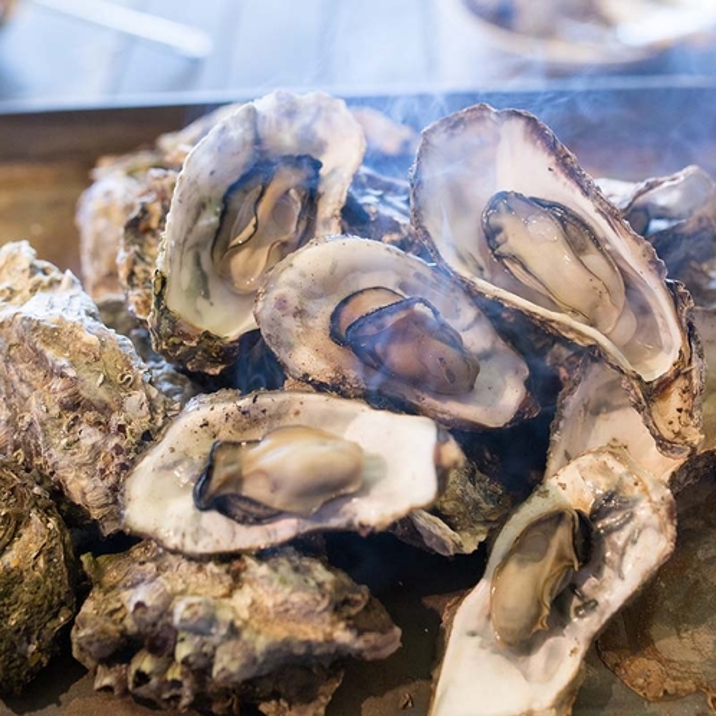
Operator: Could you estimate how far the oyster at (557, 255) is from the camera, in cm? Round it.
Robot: It's 34 centimeters away.
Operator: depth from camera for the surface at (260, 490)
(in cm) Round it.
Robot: The depth is 30 centimeters.
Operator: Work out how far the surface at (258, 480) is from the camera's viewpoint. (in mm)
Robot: 301 millimeters, roughly.
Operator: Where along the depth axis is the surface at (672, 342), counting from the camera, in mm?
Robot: Depth: 328 millimeters.
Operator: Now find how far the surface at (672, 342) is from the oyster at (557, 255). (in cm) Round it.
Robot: Roughly 4 centimeters.
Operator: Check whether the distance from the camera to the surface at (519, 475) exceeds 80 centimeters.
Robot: no
